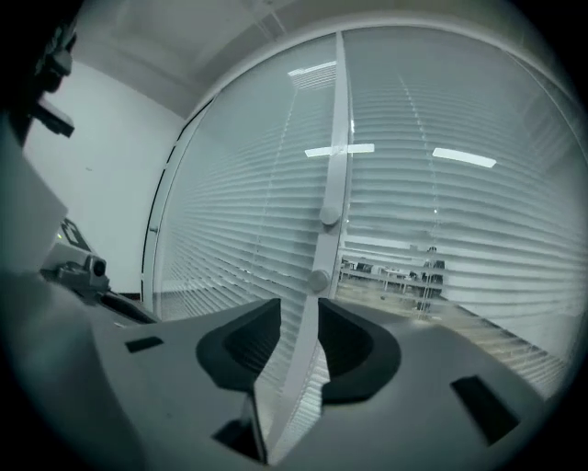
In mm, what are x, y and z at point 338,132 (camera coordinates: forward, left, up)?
(234, -87, 201)

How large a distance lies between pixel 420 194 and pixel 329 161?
0.544 feet

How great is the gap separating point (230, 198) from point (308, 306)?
367mm

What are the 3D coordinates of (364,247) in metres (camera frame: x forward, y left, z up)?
(0.202, -0.109, -0.022)

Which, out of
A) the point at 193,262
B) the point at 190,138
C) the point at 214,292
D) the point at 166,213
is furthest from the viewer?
the point at 190,138

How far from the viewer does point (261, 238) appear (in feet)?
1.029

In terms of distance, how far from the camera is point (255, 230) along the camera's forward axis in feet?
1.066

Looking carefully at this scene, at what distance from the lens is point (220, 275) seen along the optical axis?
35.8 centimetres

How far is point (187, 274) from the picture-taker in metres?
0.447

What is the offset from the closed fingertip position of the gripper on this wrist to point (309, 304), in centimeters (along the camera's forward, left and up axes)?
(9.7, -3.0, -5.9)

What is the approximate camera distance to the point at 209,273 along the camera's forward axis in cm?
38.3

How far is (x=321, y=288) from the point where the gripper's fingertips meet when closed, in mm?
99

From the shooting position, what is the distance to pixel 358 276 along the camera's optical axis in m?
0.198

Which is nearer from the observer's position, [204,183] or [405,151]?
[405,151]

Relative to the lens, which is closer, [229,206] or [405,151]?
[405,151]

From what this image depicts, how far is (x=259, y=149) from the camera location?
0.378 meters

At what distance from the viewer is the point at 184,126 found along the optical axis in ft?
4.261

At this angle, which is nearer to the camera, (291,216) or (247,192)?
(291,216)

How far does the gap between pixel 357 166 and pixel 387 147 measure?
0.072 metres

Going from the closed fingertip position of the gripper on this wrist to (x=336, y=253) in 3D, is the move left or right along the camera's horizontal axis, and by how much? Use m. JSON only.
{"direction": "right", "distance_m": 0.072}

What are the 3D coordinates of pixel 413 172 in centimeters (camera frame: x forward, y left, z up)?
(18.2, -20.3, 10.5)

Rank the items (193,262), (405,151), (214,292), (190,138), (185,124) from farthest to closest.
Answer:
(185,124) > (190,138) > (193,262) > (214,292) > (405,151)

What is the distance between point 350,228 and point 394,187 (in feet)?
0.342

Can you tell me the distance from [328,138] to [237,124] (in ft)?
1.504

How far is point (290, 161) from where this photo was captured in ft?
1.035

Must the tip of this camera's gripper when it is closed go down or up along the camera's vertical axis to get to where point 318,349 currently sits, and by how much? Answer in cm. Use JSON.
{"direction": "down", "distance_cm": 14.2}

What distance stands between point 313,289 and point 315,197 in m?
0.172
